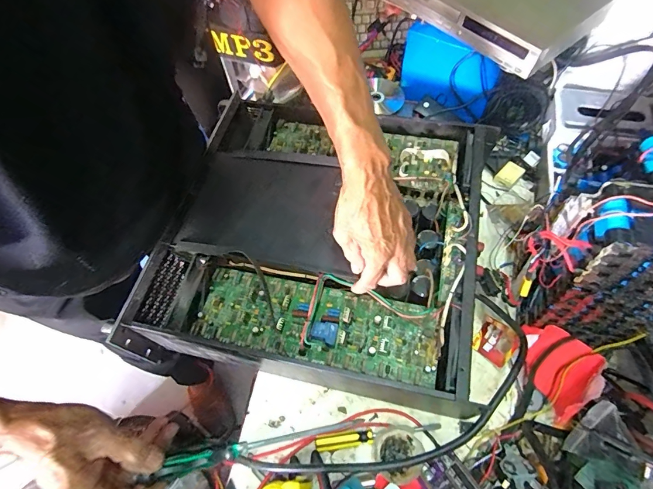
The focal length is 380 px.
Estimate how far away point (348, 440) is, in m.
0.505
